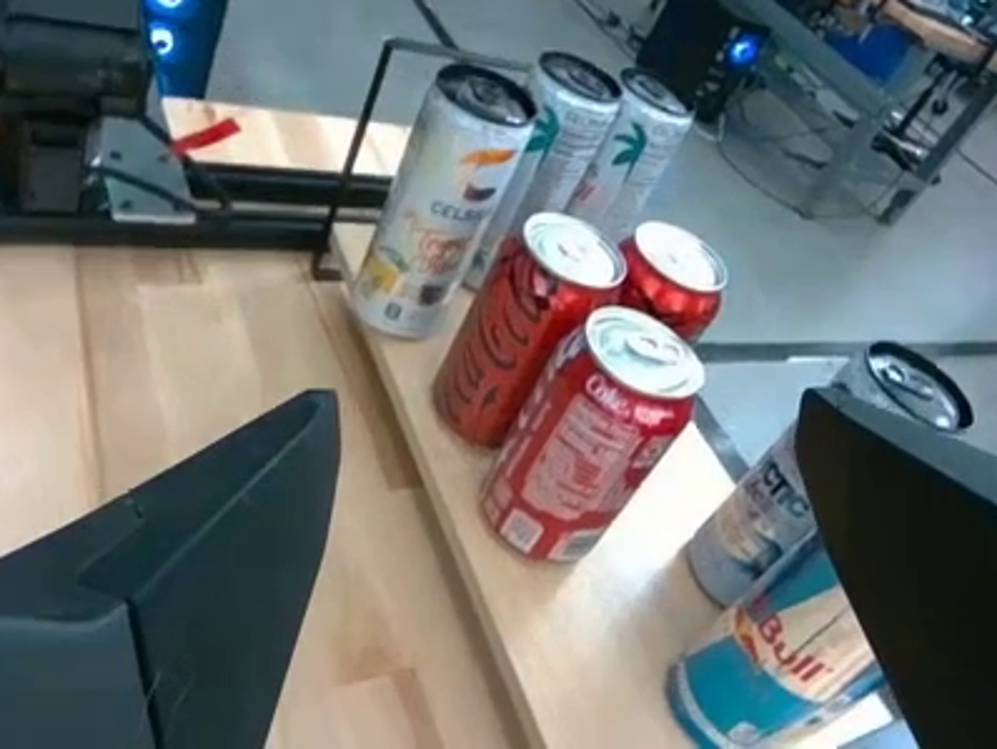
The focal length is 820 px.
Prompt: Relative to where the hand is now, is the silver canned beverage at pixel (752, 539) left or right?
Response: right

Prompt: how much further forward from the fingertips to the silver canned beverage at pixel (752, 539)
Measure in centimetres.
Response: 23.6

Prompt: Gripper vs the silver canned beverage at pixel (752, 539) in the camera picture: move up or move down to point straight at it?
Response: down

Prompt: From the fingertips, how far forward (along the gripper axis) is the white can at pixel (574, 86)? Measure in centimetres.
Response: 38.5

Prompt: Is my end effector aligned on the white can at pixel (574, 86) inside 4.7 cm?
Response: yep

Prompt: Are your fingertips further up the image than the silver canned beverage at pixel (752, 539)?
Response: yep

